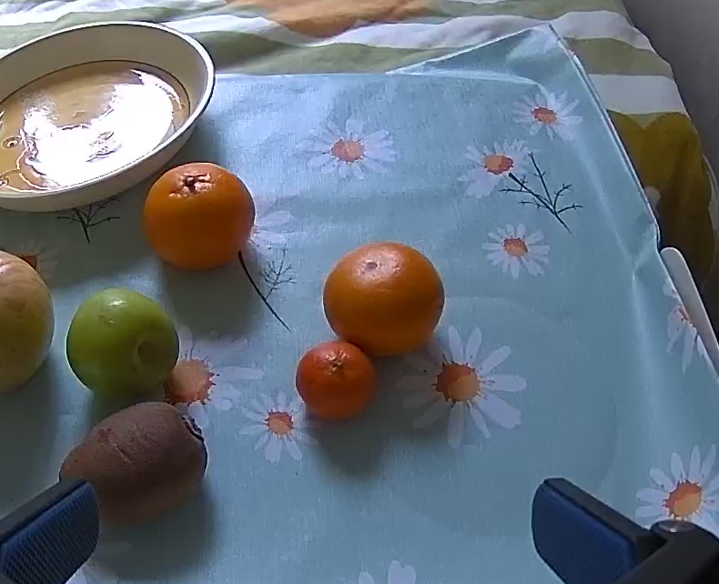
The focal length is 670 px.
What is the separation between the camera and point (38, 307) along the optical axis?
29.8 cm

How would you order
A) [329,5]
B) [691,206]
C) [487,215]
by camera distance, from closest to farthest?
[487,215]
[691,206]
[329,5]

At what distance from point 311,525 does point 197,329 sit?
0.399ft

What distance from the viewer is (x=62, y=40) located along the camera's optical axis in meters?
0.472

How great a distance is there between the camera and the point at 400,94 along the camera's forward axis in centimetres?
48.4

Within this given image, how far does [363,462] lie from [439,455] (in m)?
0.036

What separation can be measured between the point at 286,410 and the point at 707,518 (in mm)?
208

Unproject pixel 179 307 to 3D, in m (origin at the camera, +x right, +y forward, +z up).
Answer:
(-0.096, 0.357, -0.008)

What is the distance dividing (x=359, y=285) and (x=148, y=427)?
11.8 cm

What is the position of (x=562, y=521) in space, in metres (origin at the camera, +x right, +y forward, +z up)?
(0.039, 0.120, -0.043)

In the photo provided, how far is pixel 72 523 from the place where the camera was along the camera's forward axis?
0.109 meters

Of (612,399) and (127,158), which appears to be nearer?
(612,399)

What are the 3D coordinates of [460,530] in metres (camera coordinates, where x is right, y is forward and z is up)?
(0.046, 0.287, -0.105)

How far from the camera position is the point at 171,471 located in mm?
270

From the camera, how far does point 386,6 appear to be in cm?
89.3

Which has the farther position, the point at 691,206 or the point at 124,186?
the point at 691,206

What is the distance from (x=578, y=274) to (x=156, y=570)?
279 millimetres

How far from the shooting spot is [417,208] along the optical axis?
411 millimetres

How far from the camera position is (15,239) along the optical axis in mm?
382

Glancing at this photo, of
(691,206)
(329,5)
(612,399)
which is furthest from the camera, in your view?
(329,5)

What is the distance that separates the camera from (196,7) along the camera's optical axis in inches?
35.42

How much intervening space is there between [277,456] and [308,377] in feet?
0.131
